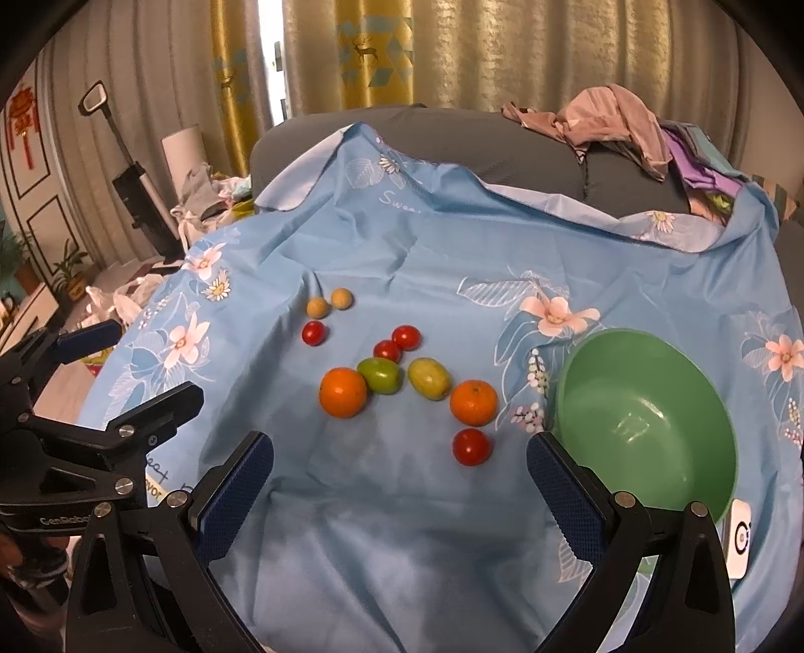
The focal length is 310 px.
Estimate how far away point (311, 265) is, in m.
0.441
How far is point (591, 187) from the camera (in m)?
0.484
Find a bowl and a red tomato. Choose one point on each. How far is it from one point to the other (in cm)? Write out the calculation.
Bowl: at (648, 417), depth: about 24.7 cm
Red tomato: at (471, 446), depth: about 23.4 cm
Gap across the image: about 21.0 cm
Depth gap = 24.7 - 23.4 = 1.3 cm
Total distance = sqrt(gap across the image^2 + depth gap^2) = sqrt(21.0^2 + 1.3^2) = 21.0 cm
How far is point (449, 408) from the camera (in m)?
0.285
